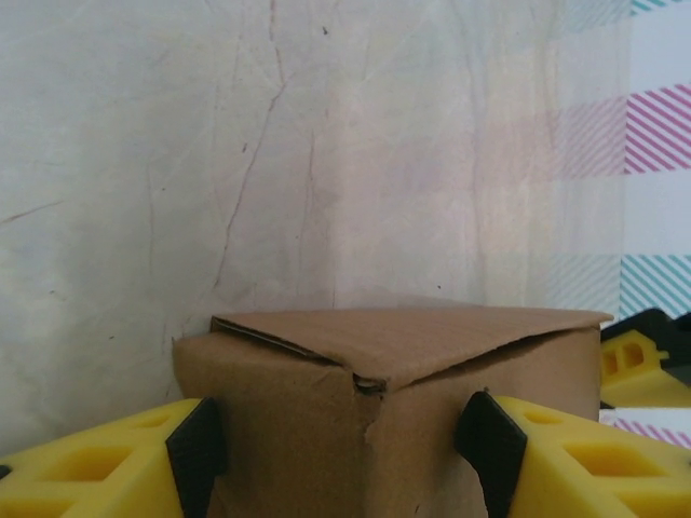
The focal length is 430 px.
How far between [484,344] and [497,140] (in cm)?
15.1

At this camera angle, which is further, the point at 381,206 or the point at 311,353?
the point at 381,206

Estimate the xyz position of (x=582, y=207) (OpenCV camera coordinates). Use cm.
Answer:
(19.6, -4.3, 34.1)

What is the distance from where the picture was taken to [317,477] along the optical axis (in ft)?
0.256

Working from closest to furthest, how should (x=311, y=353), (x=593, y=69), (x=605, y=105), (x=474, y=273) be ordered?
(x=311, y=353), (x=474, y=273), (x=593, y=69), (x=605, y=105)

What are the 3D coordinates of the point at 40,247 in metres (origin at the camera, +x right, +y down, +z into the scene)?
(-0.056, -0.002, 0.078)

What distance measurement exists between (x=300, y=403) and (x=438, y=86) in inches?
5.84

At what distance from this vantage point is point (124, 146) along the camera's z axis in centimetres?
8.8

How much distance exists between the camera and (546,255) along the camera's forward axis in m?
0.281

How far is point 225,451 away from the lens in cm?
9.5

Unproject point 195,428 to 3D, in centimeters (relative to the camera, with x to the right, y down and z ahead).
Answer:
(-2.7, 3.2, 8.0)

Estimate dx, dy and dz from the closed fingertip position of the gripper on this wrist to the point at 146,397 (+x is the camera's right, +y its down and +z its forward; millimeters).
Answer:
(-44, -5, 0)

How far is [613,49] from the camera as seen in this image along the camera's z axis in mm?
404

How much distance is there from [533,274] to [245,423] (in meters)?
0.227

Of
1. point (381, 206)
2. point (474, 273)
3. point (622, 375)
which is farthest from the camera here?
point (474, 273)

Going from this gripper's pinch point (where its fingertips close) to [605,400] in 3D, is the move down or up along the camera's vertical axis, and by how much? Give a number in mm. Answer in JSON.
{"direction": "down", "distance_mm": 29}

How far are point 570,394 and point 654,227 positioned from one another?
15.08 inches

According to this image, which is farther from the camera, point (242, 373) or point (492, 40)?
point (492, 40)

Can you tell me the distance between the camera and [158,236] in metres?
0.094

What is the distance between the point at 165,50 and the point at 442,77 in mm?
122

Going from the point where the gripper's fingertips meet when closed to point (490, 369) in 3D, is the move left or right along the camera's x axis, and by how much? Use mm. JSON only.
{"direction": "right", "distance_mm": 36}

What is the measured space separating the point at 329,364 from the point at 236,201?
0.170 feet

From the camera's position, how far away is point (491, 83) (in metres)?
0.214

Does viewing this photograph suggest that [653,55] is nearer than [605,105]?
No

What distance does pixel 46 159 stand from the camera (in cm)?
7.8

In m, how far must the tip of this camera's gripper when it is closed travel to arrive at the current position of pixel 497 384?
0.042

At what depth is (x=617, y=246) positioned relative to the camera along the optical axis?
43.7 centimetres
